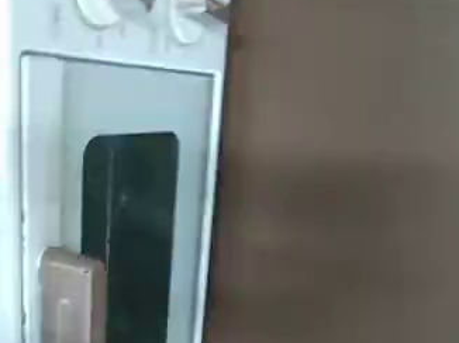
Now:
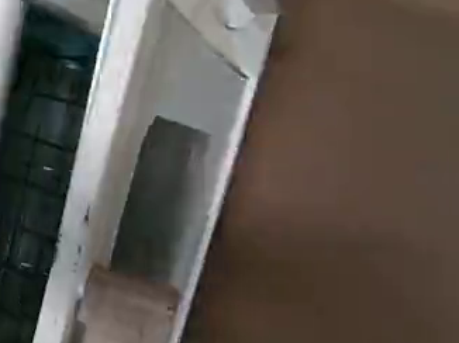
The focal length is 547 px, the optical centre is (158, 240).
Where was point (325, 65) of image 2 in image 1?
[277, 48]
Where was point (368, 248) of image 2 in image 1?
[339, 194]
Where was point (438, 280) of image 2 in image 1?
[399, 209]
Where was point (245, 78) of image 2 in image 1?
[211, 75]
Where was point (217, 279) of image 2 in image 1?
[226, 241]
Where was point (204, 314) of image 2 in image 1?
[221, 272]
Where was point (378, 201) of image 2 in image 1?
[340, 154]
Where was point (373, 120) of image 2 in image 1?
[324, 87]
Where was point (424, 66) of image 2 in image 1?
[356, 35]
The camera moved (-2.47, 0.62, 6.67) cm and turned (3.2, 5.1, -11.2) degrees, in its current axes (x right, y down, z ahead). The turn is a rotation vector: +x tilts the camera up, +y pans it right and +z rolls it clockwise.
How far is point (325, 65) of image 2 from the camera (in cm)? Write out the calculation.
Match in image 1: (277, 48)
Lens distortion: small
With the camera's turn undone = (277, 48) rotated by (-3.2, -5.1, 11.2) degrees = (256, 106)
Disparity in x = 256 - 325 = -69 px
Pixels from centre = 256 - 158 = 98 px
Depth = (focal length * move right - pixels from centre * move ahead) / disparity = (547 * (-2.47) - 98 * 6.67) / (-69) = (-1351.09 - 653.66) / (-69) = -2004.75 / (-69) = 29.1 cm
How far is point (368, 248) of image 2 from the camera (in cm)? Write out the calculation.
Match in image 1: (339, 194)
Lens distortion: small
With the camera's turn undone = (339, 194) rotated by (-3.2, -5.1, 11.2) degrees = (289, 256)
Disparity in x = 289 - 368 = -79 px
Pixels from centre = 289 - 158 = 131 px
Depth = (focal length * move right - pixels from centre * move ahead) / disparity = (547 * (-2.47) - 131 * 6.67) / (-79) = (-1351.09 - 873.77) / (-79) = -2224.86 / (-79) = 28.2 cm
